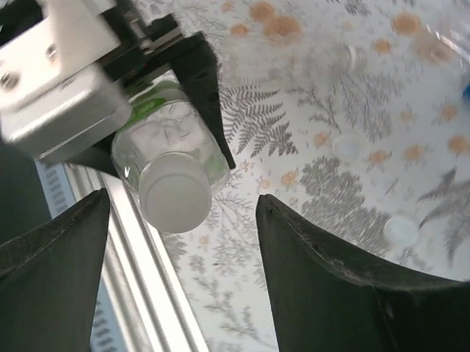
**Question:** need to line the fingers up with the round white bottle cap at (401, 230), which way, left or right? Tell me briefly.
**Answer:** Confirmed: right.

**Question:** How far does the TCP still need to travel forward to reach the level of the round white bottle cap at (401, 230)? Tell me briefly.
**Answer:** Looks like 4.2 inches.

